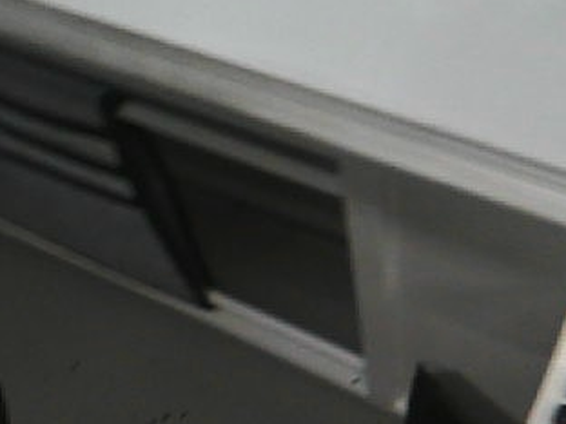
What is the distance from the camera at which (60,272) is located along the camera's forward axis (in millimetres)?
1224

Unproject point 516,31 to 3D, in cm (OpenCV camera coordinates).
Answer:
(7.0, -5.5, 27.5)

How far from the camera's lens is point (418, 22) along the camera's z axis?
288 millimetres

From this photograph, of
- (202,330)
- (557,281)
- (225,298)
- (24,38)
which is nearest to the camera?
(24,38)

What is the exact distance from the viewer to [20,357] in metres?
1.179

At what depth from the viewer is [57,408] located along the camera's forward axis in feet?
3.740

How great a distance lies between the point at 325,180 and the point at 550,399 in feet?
0.461

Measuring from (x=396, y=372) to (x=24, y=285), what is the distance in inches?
29.51

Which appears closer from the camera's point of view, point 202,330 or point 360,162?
point 360,162

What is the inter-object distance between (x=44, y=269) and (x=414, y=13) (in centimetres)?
102.6

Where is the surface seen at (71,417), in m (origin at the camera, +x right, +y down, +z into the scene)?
(-0.272, 0.265, 1.130)

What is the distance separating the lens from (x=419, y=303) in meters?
0.499

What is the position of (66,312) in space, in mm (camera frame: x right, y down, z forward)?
(-296, 138, 1197)

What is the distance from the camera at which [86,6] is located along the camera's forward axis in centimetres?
34.7

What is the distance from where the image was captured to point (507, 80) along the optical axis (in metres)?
0.283

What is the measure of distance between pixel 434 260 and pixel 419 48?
17.6 centimetres

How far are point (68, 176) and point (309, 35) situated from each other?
0.308 metres

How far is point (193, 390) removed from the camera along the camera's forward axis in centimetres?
112.3

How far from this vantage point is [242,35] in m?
0.320

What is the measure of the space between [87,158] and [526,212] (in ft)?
1.014

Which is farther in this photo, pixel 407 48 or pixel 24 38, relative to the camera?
pixel 24 38

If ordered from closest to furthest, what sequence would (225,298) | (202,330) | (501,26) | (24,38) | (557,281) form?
1. (501,26)
2. (24,38)
3. (557,281)
4. (225,298)
5. (202,330)

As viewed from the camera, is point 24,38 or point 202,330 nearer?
point 24,38
